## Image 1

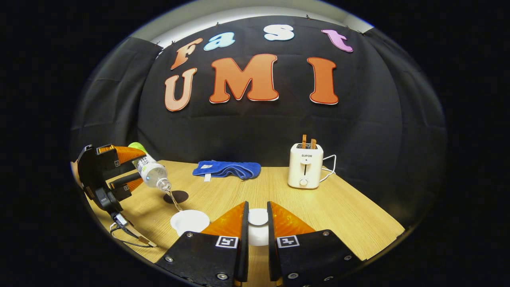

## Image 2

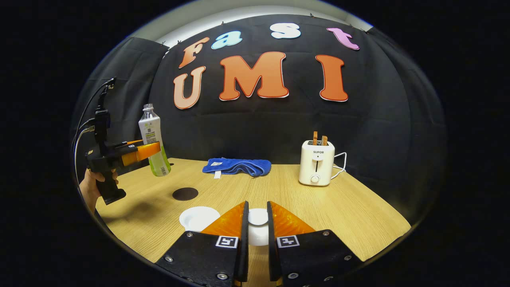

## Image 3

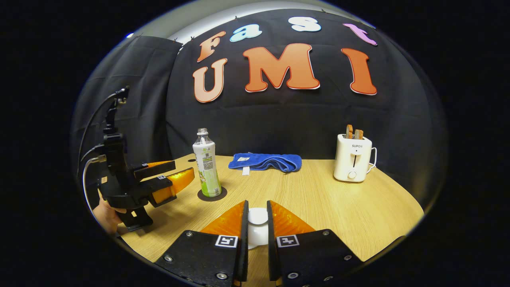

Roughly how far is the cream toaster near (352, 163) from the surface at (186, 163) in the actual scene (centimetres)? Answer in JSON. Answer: {"value_cm": 79.0}
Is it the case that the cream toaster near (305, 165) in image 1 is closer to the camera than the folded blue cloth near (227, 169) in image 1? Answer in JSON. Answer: {"value": true}
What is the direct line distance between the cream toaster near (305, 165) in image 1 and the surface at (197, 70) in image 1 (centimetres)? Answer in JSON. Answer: {"value_cm": 83.4}
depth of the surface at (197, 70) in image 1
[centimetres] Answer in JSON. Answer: {"value_cm": 60.5}
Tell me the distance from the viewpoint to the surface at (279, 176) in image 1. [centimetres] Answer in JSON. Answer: {"value_cm": 55.6}
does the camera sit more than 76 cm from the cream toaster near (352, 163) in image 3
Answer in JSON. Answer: {"value": false}
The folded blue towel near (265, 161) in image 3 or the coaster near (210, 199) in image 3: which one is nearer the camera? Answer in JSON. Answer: {"value": "coaster"}
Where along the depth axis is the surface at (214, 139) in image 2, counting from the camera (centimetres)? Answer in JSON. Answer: {"value_cm": 73.4}
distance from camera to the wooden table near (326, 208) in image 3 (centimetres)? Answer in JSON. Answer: {"value_cm": 24.2}
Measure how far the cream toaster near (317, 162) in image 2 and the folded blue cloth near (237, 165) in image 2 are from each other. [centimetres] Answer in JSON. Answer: {"value_cm": 36.3}
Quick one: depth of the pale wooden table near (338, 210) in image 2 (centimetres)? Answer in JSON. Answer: {"value_cm": 23.4}
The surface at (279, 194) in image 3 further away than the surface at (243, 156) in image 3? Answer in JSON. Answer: {"value": false}
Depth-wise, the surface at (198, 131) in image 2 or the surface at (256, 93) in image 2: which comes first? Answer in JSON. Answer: {"value": "surface at (256, 93) in image 2"}
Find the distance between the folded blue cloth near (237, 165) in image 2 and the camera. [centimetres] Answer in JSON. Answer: {"value_cm": 59.2}
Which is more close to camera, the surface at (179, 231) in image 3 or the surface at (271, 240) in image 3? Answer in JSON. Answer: {"value": "surface at (271, 240) in image 3"}
